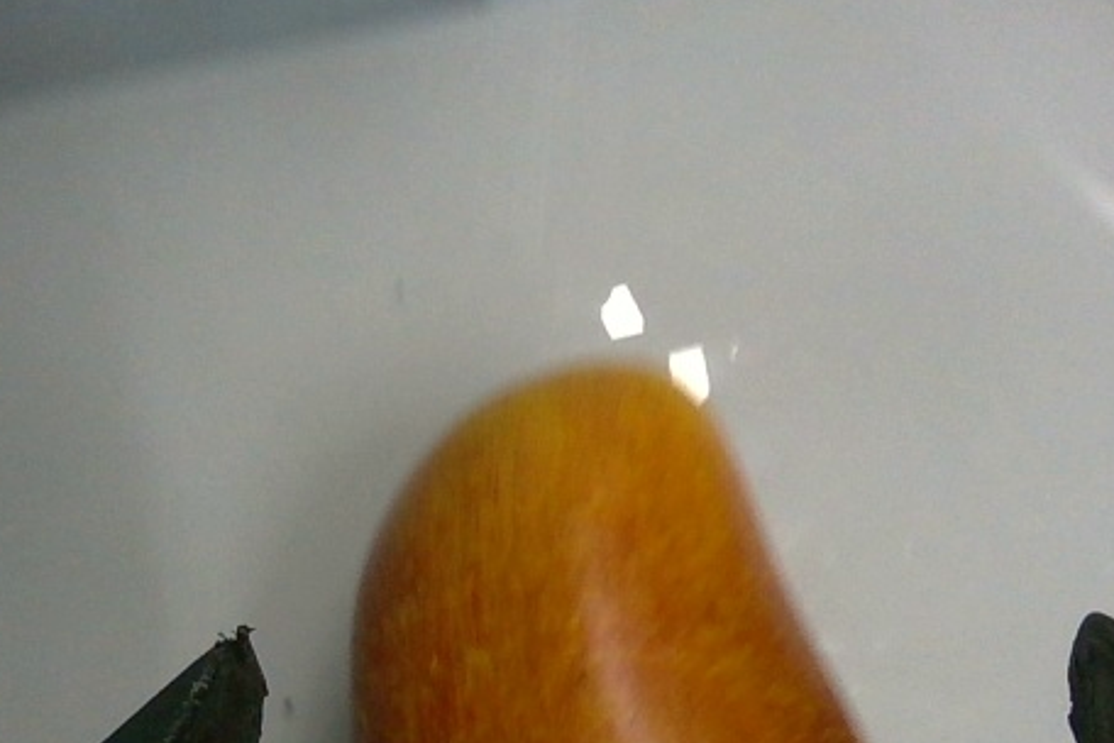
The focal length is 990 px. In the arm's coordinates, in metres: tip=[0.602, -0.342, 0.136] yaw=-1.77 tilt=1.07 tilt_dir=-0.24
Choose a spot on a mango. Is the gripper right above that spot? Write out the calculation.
Mango: pixel (624, 732)
Spot straight below the gripper: (653, 688)
Error right in the image ~ -0.003 m
Error up in the image ~ -0.005 m
Image right, in the arm's axes = (cos(yaw), sin(yaw)) = (cos(-1.77), sin(-1.77)) = (-0.198, -0.980)
Image up, in the arm's axes = (-sin(yaw), cos(yaw)) = (0.980, -0.198)
Move = error right * image right + error up * image up = -0.003 * (-0.198, -0.980) + (-0.005) * (0.980, -0.198) = (-0.004, 0.004) m
New position = tip + move = (0.602, -0.342) + (-0.004, 0.004) = (0.598, -0.338) m
Distance to move = sqrt((-0.004)**2 + 0.004**2) = 0.006 m
Lined up (within 0.02 m)? 0.006 < 0.02, so yes
